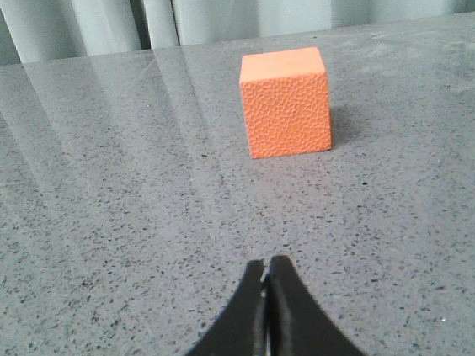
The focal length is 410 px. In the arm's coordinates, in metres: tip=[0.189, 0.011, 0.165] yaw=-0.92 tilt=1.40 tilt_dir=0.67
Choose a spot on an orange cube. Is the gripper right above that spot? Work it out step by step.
Orange cube: at (285, 112)
Where the gripper would land: below the image
Gap right in the image ≈ 0.008 m
Gap up in the image ≈ 0.187 m
Image right, in the arm's axes = (cos(yaw), sin(yaw)) = (cos(-0.92), sin(-0.92)) = (0.606, -0.796)
Image up, in the arm's axes = (-sin(yaw), cos(yaw)) = (0.796, 0.606)
Move = gap right * image right + gap up * image up = 0.008 * (0.606, -0.796) + 0.187 * (0.796, 0.606) = (0.154, 0.107) m
Goal = tip + move = (0.189, 0.011) + (0.154, 0.107) = (0.343, 0.118) m
Distance to move = sqrt(0.154^2 + 0.107^2) = 0.188 m
Lined up (within 0.02 m)? 0.188 >= 0.02, so no
